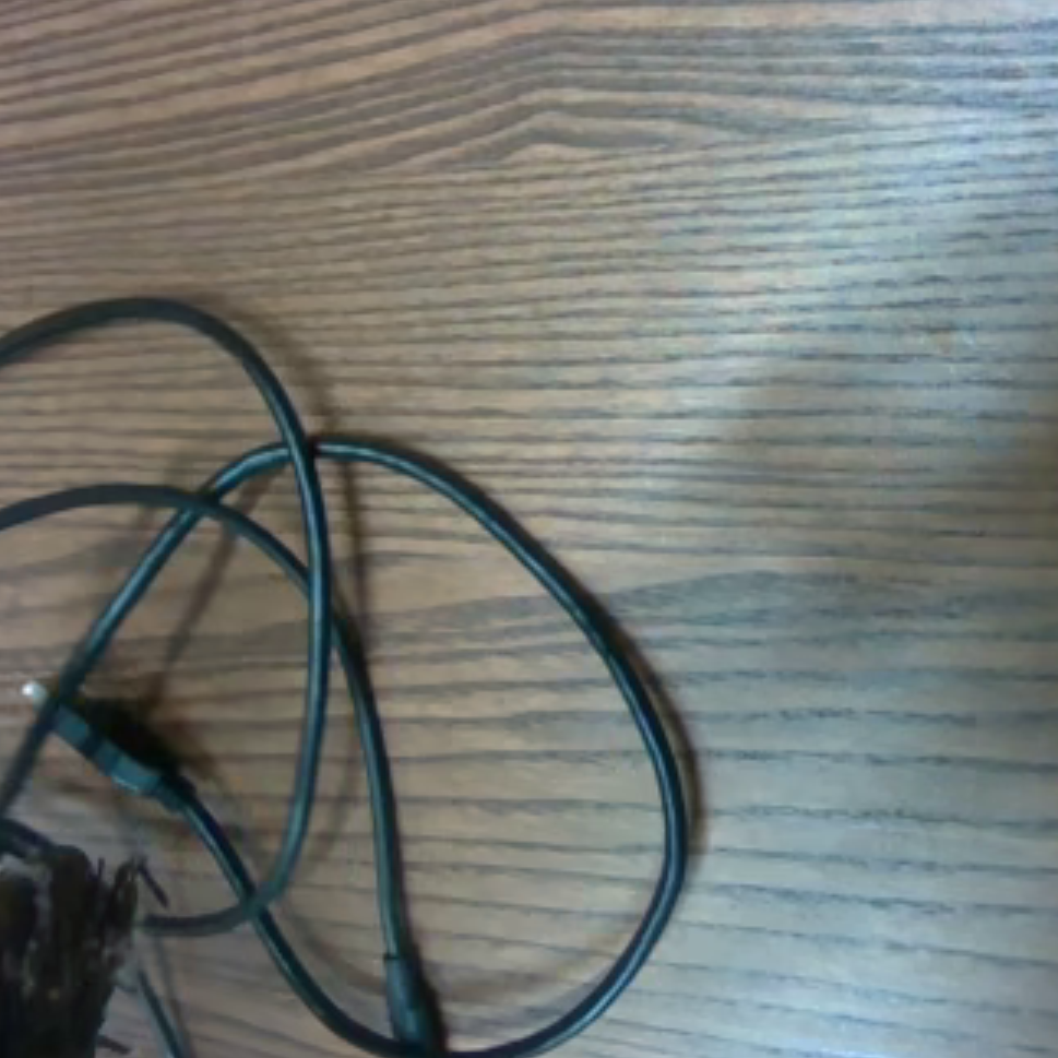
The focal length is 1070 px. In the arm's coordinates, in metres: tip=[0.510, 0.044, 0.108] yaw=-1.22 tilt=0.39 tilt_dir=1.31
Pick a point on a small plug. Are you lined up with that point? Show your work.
Small plug: pixel (411, 1000)
Going straight down, the gripper lands at: (847, 593)
Gap right in the picture ≈ -0.097 m
Gap up in the picture ≈ -0.108 m
Picture right, in the arm's axes = (cos(yaw), sin(yaw)) = (cos(-1.22), sin(-1.22)) = (0.344, -0.939)
Picture up, in the arm's axes = (-sin(yaw), cos(yaw)) = (0.939, 0.344)
Move = gap right × picture right + gap up × picture up = -0.097 × (0.344, -0.939) + (-0.108) × (0.939, 0.344) = (-0.135, 0.054) m
Target = tip + move = (0.510, 0.044) + (-0.135, 0.054) = (0.375, 0.098) m
Length of the move = √((-0.135)² + 0.054²) = 0.145 m
Lined up (within 0.02 m)? 0.145 ≥ 0.02, so no
